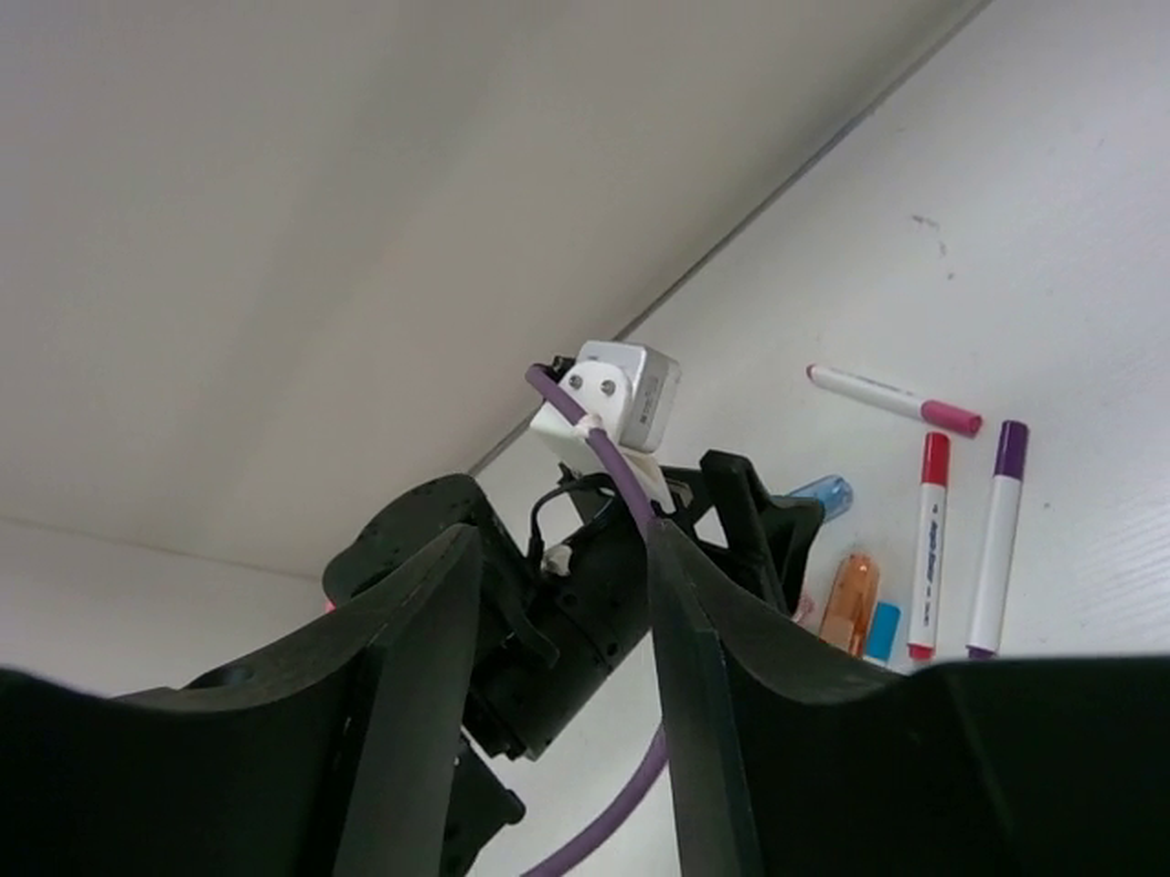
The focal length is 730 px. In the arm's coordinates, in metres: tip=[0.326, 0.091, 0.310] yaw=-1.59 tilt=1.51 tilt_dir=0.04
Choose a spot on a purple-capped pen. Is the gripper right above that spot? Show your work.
Purple-capped pen: at (1013, 433)
Spot straight below the gripper: (1112, 734)
Gap right in the image ≈ 0.013 m (measured in the arm's xy plane; from this camera angle, the point appears left of the landing spot)
Gap up in the image ≈ 0.141 m
Image right, in the arm's axes = (cos(yaw), sin(yaw)) = (cos(-1.59), sin(-1.59)) = (-0.019, -1.000)
Image up, in the arm's axes = (-sin(yaw), cos(yaw)) = (1.000, -0.019)
Move = gap right · image right + gap up · image up = 0.013 · (-0.019, -1.000) + 0.141 · (1.000, -0.019) = (0.141, -0.016) m
Goal = tip + move = (0.326, 0.091) + (0.141, -0.016) = (0.467, 0.075) m
Distance to move = √(0.141² + (-0.016)²) = 0.142 m
Lined up (within 0.02 m)? 0.142 ≥ 0.02, so no
